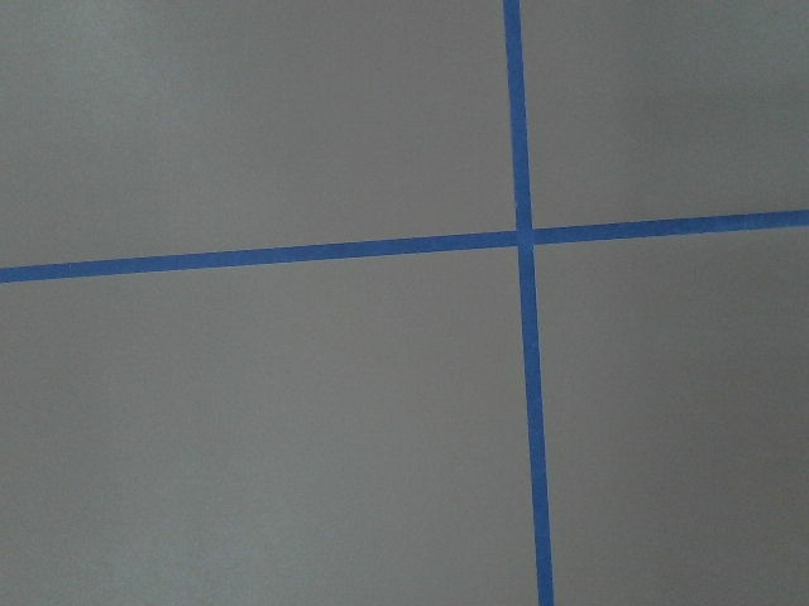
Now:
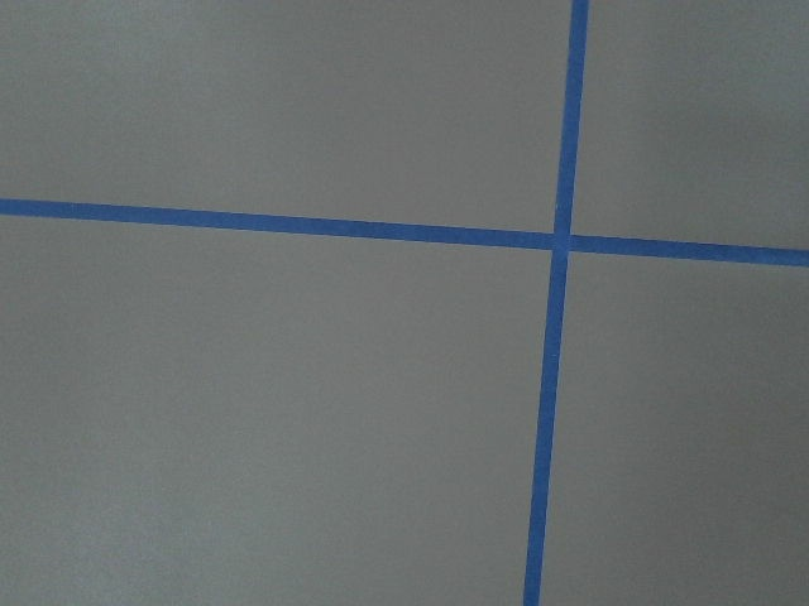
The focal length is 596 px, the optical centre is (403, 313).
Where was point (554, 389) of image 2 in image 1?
[538, 377]
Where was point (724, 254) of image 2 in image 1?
[683, 227]
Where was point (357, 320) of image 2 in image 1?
[343, 336]
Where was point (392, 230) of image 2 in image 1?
[365, 248]
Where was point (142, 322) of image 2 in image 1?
[146, 365]
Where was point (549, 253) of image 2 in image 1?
[515, 249]
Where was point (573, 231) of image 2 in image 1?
[535, 226]
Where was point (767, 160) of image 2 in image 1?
[712, 132]
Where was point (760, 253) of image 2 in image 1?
[718, 221]
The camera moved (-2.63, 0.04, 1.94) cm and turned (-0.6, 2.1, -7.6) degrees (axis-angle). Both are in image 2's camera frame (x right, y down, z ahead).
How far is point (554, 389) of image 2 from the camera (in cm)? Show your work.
Same point in image 1: (538, 377)
Lens distortion: small
With the camera's turn undone = (538, 377) rotated by (0.6, -2.1, 7.6) degrees = (506, 386)
Shift in x = 506 - 554 = -48 px
Pixels from centre = 506 - 403 = 103 px
Depth = (focal length * move right - pixels from centre * move ahead) / shift = (596 * (-2.63) - 103 * 1.94) / (-48) = (-1567.48 - 199.82) / (-48) = -1767.3 / (-48) = 36.8 cm
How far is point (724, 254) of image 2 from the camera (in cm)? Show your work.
Same point in image 1: (683, 227)
Lens distortion: small
With the camera's turn undone = (683, 227) rotated by (0.6, -2.1, 7.6) degrees = (666, 258)
Shift in x = 666 - 724 = -58 px
Pixels from centre = 666 - 403 = 263 px
Depth = (focal length * move right - pixels from centre * move ahead) / shift = (596 * (-2.63) - 263 * 1.94) / (-58) = (-1567.48 - 510.22) / (-58) = -2077.7 / (-58) = 35.8 cm
